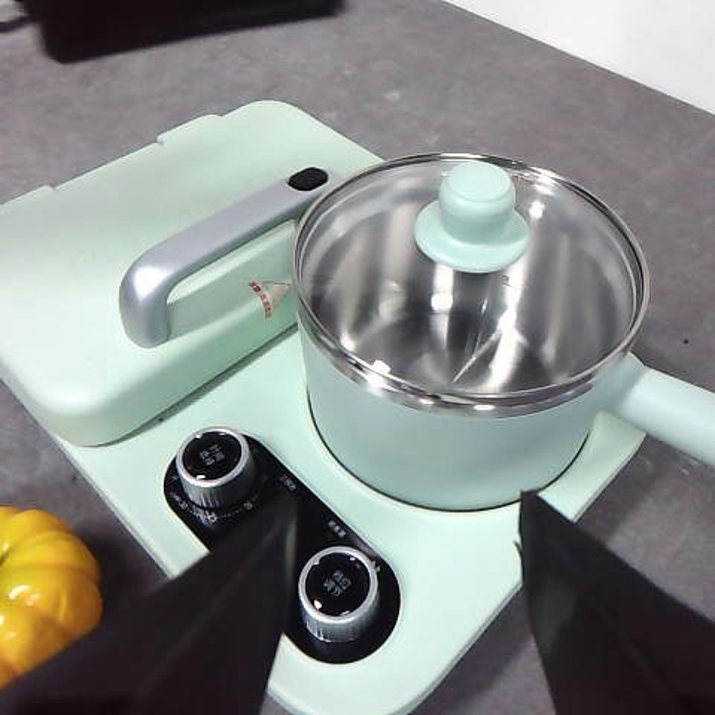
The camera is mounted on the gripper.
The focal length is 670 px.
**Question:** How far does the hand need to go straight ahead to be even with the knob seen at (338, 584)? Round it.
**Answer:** About 12 centimetres.

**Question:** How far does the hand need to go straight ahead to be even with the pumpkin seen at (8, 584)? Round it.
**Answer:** About 13 centimetres.

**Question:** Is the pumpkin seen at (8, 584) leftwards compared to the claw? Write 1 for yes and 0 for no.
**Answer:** 1

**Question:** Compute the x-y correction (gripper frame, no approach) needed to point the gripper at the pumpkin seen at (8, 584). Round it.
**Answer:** Move the gripper 17 centimetres to the left and 13 centimetres down.

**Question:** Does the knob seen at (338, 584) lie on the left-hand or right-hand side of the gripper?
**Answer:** My answer: left.

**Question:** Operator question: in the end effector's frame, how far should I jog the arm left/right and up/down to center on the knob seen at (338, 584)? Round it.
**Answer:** The sideways and vertical offset from the gripper's axis to the knob seen at (338, 584) is 3 centimetres to the left and 12 centimetres down.

